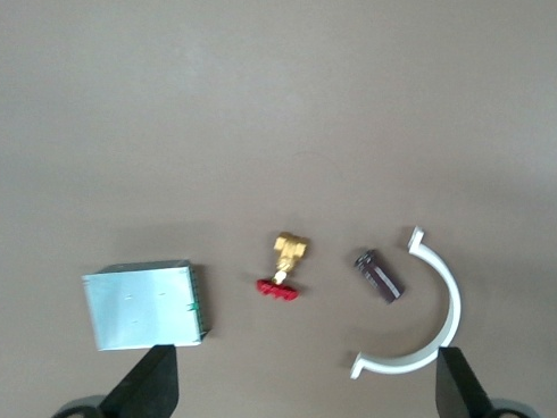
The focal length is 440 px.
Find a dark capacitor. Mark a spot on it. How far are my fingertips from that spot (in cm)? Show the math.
Where the fingertips would meet: pixel (306, 371), depth ≈ 16.4 cm
Dark capacitor: pixel (370, 262), depth ≈ 51.2 cm
Forward = object depth − fingertip depth = 51.2 − 16.4 = 34.8 cm
Right of the fingertips ≈ 5.2 cm
Down from the fingertips ≈ 0.5 cm
Straight-line distance = √(forward² + right² + down²) = √(34.8² + 5.2² + 0.5²) = 35.2 cm
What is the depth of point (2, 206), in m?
0.55
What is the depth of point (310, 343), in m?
0.56
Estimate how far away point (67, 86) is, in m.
0.52
